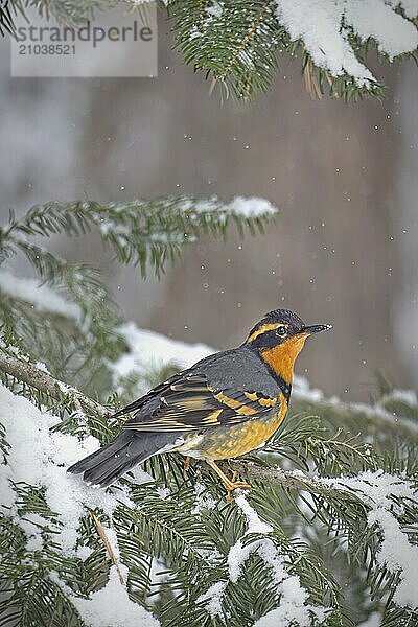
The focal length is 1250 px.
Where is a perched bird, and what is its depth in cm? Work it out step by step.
Position in the image: (210, 405)
Opposite edges: (89, 483), (329, 326)
Apparent size = √((329 − 89)² + (483 − 326)²) = 287 px
True size ≈ 22.0 cm
Depth = focal length × true size ÷ apparent size = 1250 × 22.0 ÷ 287 = 95.8 cm
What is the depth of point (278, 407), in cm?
98.0
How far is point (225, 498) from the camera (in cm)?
92.2
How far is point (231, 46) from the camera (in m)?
0.940
